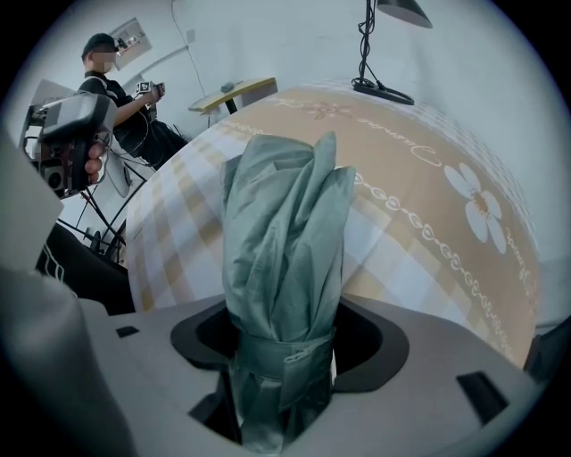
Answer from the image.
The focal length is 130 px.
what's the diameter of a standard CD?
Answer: A standard CD is 12 cm across.
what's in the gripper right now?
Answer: It's holding a folded grey-green umbrella.
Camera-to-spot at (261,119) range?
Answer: approximately 8.3 in
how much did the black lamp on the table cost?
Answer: Can't tell the lamp's price from a photo.
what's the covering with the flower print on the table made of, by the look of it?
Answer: cloth or soft vinyl
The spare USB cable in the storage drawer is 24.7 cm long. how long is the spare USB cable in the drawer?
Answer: It's 24.7 cm long, going by the note.
